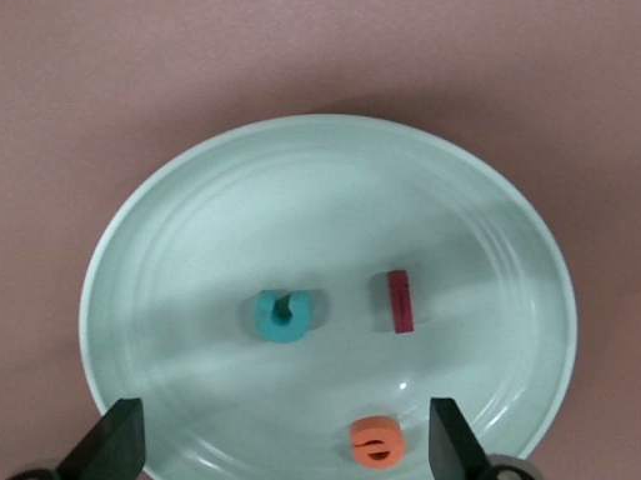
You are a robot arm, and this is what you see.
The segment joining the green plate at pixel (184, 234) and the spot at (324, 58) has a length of 87 mm.
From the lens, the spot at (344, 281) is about 204 mm away.
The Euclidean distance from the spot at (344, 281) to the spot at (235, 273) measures 45 mm.
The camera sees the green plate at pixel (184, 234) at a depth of 192 mm.
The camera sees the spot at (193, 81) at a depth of 180 mm.
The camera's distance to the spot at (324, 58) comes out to 177 mm.
